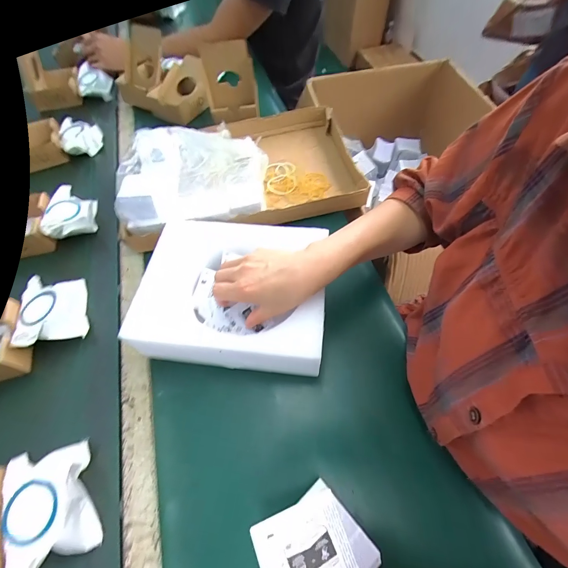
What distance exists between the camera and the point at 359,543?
0.874 ft

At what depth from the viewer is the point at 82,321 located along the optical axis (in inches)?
17.09

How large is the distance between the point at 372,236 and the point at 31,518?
0.464 meters

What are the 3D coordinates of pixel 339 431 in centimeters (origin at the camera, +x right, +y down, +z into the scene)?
(7.2, 19.2, 39.0)

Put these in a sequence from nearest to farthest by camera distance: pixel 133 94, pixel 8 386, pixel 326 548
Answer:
1. pixel 326 548
2. pixel 8 386
3. pixel 133 94

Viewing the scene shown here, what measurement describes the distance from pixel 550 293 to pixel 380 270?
1.067 feet

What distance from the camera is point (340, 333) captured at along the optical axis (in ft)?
1.454

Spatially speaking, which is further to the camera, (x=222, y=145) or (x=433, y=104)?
(x=433, y=104)

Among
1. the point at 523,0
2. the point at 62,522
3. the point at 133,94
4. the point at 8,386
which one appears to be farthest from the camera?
the point at 523,0

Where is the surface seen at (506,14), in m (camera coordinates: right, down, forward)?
(0.679, -0.820, 0.911)

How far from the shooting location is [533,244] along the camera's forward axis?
205 millimetres

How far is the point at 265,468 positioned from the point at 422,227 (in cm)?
35.4

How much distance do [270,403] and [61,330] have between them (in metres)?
0.301

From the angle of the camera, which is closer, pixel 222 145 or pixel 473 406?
pixel 473 406

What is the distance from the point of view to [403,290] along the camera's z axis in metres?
0.533

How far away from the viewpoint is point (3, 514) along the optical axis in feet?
0.979

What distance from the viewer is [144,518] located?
320 millimetres

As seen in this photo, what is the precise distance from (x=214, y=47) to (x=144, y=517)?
0.715 m

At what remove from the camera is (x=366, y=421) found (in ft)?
1.271

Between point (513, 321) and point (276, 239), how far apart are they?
29.0 centimetres

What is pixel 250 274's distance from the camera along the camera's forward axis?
33.1 cm

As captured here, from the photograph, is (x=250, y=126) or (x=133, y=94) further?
(x=133, y=94)

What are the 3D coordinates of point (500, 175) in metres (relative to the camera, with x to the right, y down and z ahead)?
(0.180, -0.090, 0.249)
